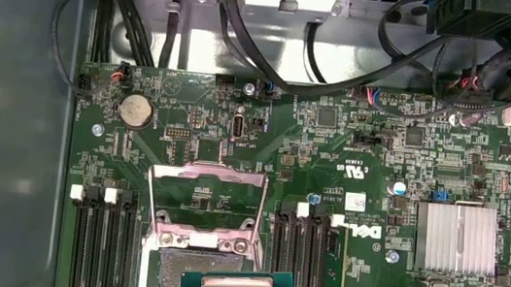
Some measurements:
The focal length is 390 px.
The breadth of the ribbed heatsink is about 1.8 inches.
The distance from the ribbed heatsink seen at [457, 238] to the board seen at [333, 153] is 3.5 inches.
The board lies at roughly 9.8 inches from the camera.
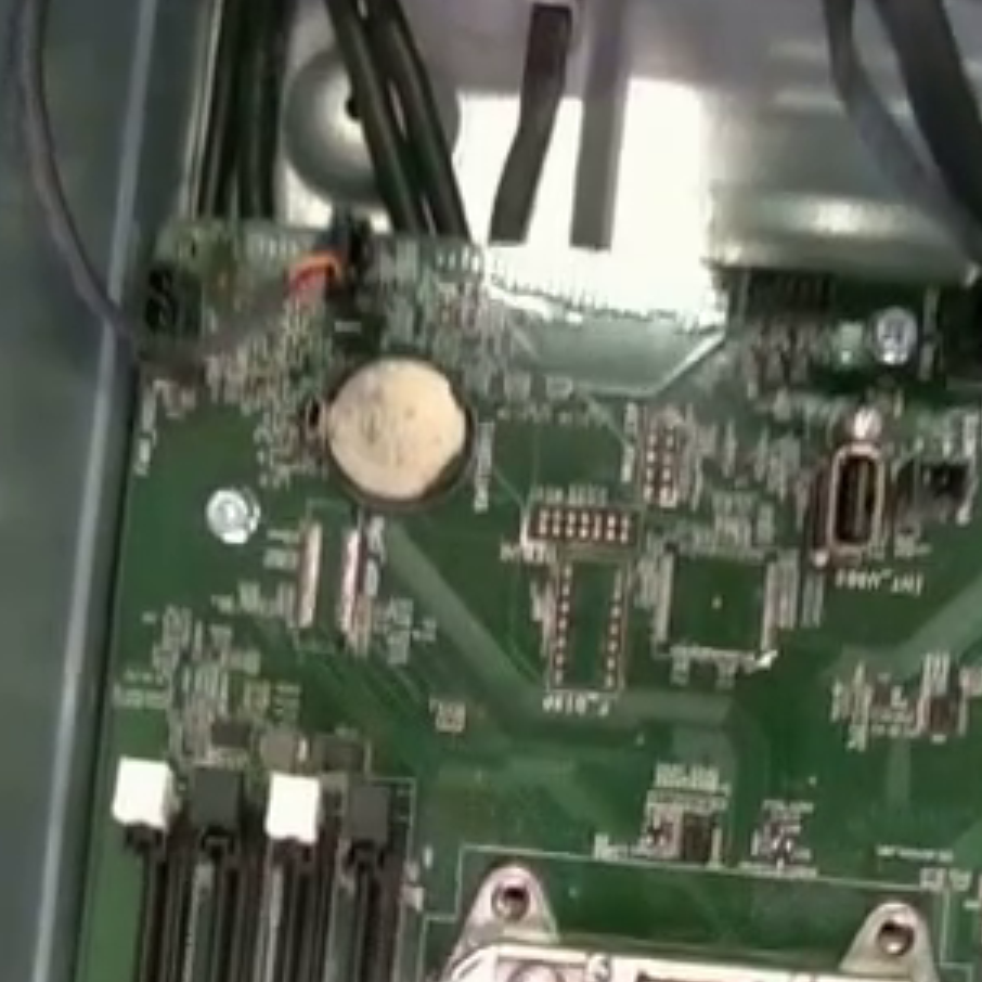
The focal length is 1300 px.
The breadth of the coin battery is about 0.8 inches.
The distance from the coin battery seen at [398, 430] to the green circuit board seen at [856, 651] is 2.9 inches.
The coin battery lies at roughly 7.3 inches from the camera.
